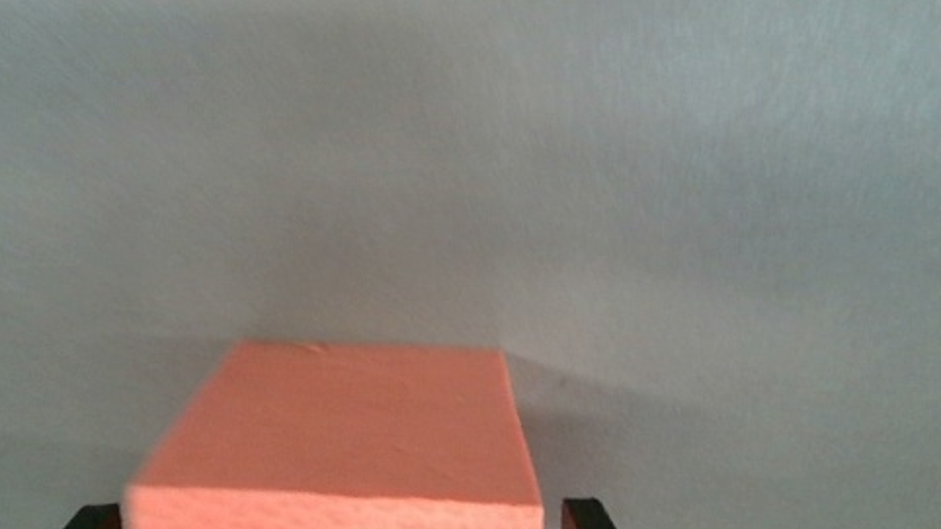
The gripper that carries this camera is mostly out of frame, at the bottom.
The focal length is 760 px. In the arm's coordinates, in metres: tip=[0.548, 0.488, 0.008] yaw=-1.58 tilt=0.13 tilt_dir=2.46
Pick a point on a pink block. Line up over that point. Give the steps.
Pink block: at (334, 516)
Spot straight below the gripper: (349, 492)
Offset right in the picture ~ 0.007 m
Offset up in the picture ~ 0.034 m (as if seen from straight overhead; perspective puts the point's pixel below the landing spot)
Picture right, in the arm's axes = (cos(yaw), sin(yaw)) = (cos(-1.58), sin(-1.58)) = (-0.009, -1.000)
Picture up, in the arm's axes = (-sin(yaw), cos(yaw)) = (1.000, -0.009)
Move = offset right * picture right + offset up * picture up = 0.007 * (-0.009, -1.000) + 0.034 * (1.000, -0.009) = (0.034, -0.007) m
Target = tip + move = (0.548, 0.488) + (0.034, -0.007) = (0.582, 0.481) m
Distance to move = sqrt(0.034**2 + (-0.007)**2) = 0.035 m
Lined up already (within 0.02 m)? 0.035 >= 0.02, so no
